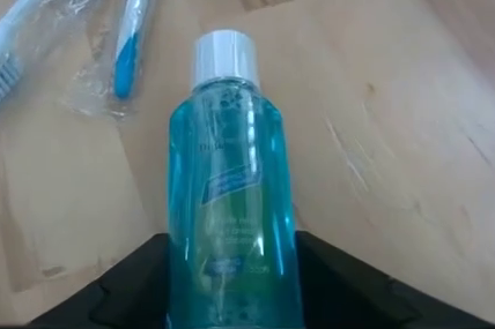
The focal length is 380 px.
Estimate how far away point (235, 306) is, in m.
0.09
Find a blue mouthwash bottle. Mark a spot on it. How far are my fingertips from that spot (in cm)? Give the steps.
Where the fingertips would meet: at (234, 246), depth ≈ 11.0 cm
Blue mouthwash bottle: at (235, 289), depth ≈ 8.7 cm
Ahead = object depth - fingertip depth = 8.7 - 11.0 = -2.3 cm
Right of the fingertips ≈ -0.2 cm
Down from the fingertips ≈ 0.6 cm
Distance = √(ahead² + right² + down²) = √((-2.3)² + (-0.2)² + 0.6²) = 2.4 cm
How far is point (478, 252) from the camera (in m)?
0.12
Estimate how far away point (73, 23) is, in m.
0.15
